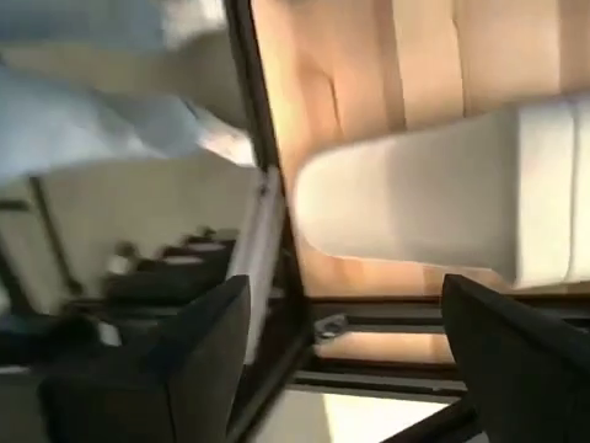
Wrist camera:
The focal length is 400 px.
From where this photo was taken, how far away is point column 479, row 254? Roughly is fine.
Approximately 25 cm

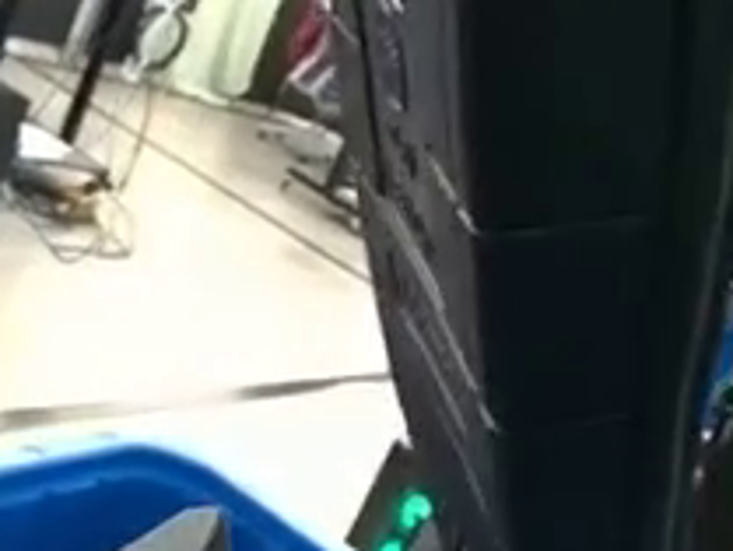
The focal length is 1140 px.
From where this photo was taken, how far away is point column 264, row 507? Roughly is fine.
Approximately 51 cm

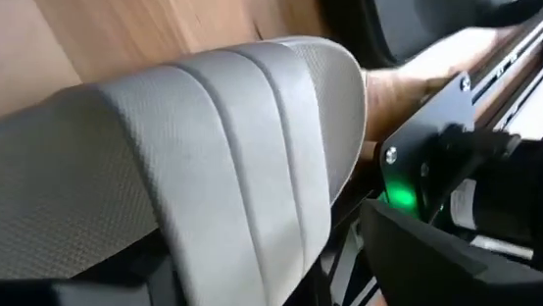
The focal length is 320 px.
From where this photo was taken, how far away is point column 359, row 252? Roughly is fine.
Approximately 19 cm

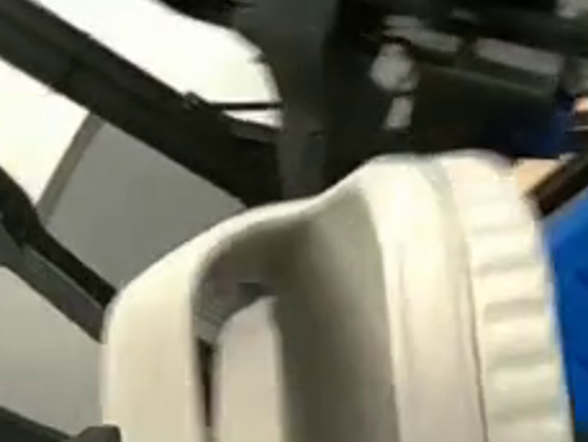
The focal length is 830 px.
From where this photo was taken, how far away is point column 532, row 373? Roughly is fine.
Approximately 9 cm

